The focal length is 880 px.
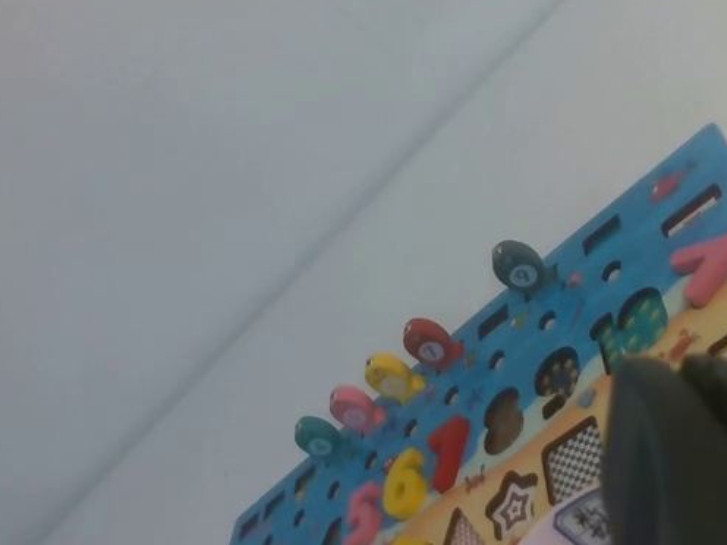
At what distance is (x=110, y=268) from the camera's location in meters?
0.92

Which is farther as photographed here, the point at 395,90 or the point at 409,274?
the point at 395,90

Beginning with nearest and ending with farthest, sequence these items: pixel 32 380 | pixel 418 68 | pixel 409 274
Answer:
pixel 409 274 → pixel 418 68 → pixel 32 380

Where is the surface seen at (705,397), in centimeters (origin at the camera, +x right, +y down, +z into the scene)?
(3.8, 1.4, 10.1)

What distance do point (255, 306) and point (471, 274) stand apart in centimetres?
39.4

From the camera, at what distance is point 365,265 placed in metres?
0.78

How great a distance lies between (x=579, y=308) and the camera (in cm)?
47.1

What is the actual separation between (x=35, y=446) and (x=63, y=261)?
287mm

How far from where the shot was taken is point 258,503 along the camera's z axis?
2.220 ft

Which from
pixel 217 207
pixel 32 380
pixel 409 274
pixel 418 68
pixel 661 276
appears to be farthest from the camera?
pixel 32 380

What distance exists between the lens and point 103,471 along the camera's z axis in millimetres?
1086

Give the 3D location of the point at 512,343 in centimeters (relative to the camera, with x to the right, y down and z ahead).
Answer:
(8.4, 4.0, 50.3)

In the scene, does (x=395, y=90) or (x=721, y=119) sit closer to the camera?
(x=721, y=119)

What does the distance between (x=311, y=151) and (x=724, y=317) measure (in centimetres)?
51.6

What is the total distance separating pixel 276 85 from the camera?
2.621 feet

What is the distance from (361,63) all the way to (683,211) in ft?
1.33

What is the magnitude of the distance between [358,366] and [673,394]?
0.57m

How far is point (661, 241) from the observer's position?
0.45m

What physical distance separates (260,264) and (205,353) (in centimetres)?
13.9

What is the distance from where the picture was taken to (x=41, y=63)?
31.15 inches

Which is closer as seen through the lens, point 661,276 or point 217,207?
point 661,276

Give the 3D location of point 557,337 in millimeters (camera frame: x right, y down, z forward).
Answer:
(102, 34, 472)

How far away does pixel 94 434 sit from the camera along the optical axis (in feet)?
3.52
